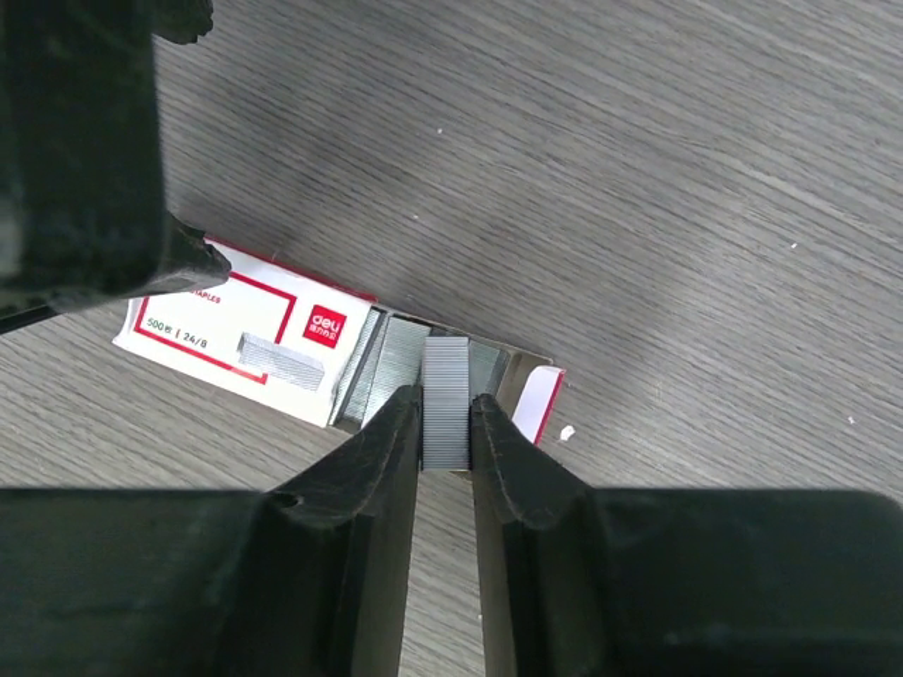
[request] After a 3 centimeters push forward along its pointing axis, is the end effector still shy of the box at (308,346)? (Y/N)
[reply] N
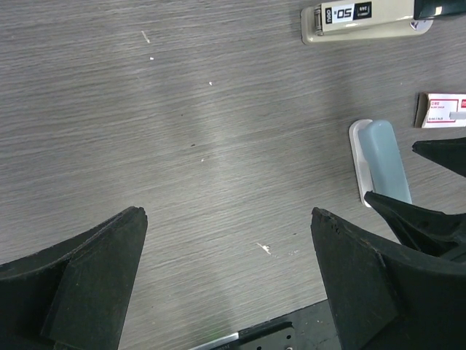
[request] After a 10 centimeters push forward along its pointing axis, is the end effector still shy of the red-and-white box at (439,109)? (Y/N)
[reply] Y
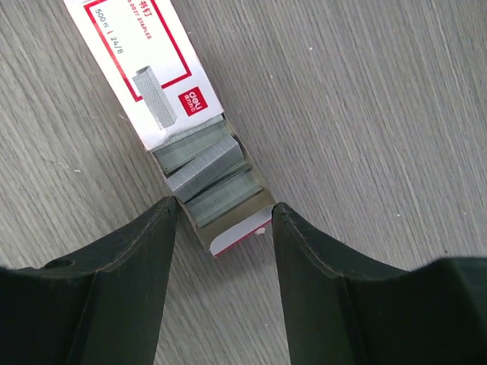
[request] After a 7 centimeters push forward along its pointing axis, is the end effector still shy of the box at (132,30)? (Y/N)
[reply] N
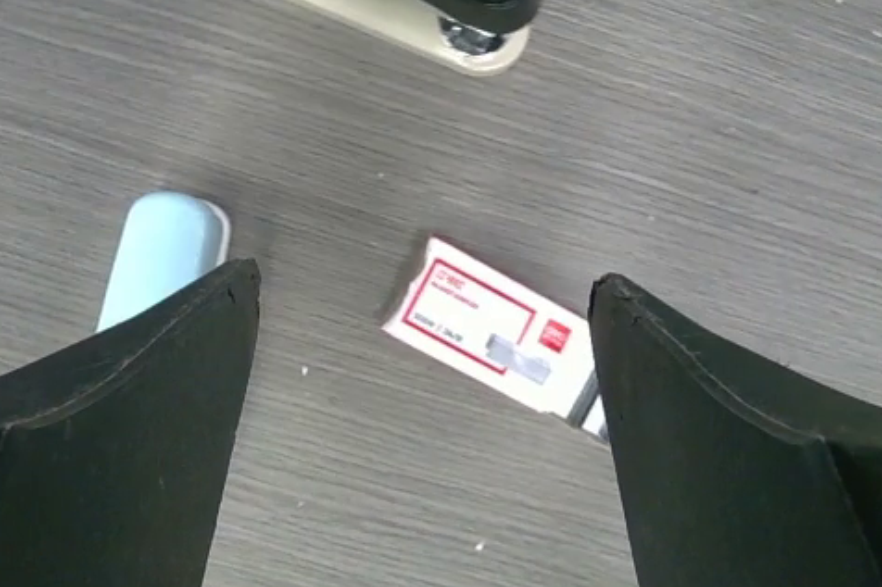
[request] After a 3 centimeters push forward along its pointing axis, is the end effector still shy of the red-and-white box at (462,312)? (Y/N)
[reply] Y
